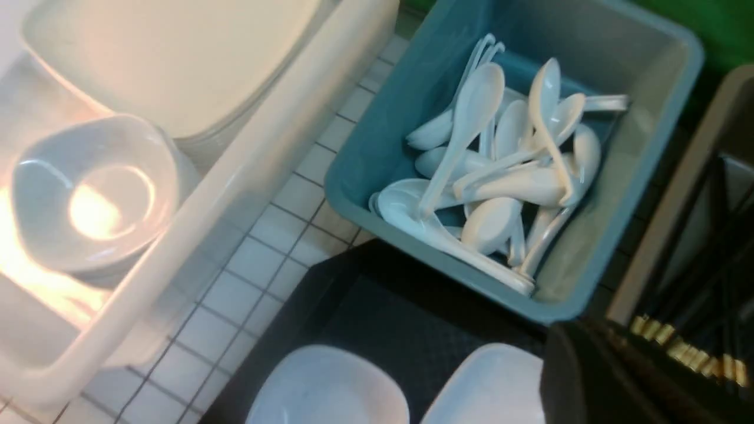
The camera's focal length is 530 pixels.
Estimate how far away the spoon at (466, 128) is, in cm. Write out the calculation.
Actual span: about 14.4 cm
Edges: (432, 212), (493, 63)
Span in the image = sqrt((493 - 432)^2 + (212 - 63)^2) = 161 px
Distance = focal length * actual span / span in the image = 530 * 14.4 / 161 = 47.4 cm
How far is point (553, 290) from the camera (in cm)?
41.8
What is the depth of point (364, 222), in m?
0.399
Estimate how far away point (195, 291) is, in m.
0.465
